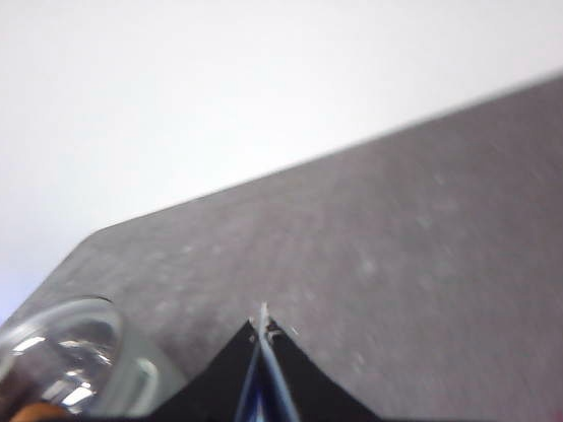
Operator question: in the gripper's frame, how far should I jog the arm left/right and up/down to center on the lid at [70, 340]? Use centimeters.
19.5 cm to the left; 19.3 cm down.

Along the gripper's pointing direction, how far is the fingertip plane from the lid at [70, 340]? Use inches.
About 11.4 in.

